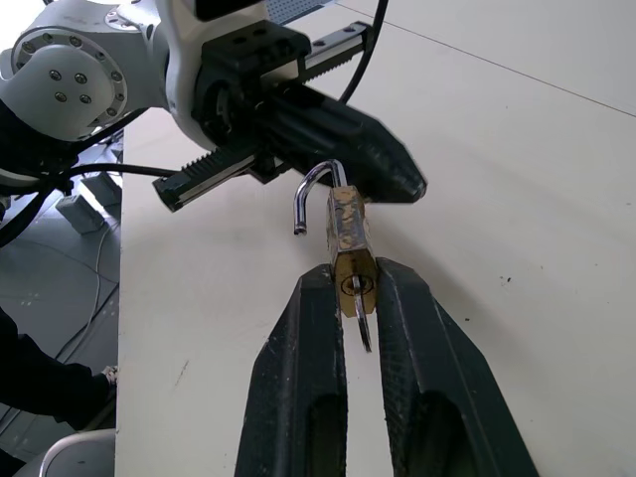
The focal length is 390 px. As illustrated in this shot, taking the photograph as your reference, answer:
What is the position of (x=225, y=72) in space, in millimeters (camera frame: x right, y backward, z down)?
(-33, -146, -62)

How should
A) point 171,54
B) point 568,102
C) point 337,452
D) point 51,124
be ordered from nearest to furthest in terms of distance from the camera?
point 337,452, point 171,54, point 51,124, point 568,102

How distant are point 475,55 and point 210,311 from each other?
342 millimetres

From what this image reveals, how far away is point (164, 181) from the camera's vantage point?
15.7 cm

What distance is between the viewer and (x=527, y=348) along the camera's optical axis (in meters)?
0.181

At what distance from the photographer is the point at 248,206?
0.307m

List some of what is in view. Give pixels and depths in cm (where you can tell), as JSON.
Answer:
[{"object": "key", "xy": [365, 333]}, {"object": "brass padlock", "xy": [350, 244], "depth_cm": 9.3}]

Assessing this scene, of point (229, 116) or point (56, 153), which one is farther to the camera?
point (56, 153)

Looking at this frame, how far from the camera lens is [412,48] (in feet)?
1.385

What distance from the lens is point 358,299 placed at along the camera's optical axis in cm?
9.3

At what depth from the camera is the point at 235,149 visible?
163 mm

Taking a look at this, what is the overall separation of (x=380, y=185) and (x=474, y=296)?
0.110 m

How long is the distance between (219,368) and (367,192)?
0.144 meters

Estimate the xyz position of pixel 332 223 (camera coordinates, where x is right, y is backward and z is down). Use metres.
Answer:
(0.005, -0.103, -0.004)

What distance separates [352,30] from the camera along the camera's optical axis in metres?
0.182

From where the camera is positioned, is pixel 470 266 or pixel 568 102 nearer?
pixel 470 266

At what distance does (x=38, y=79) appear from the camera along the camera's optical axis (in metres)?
0.193

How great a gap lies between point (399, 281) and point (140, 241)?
0.289 metres
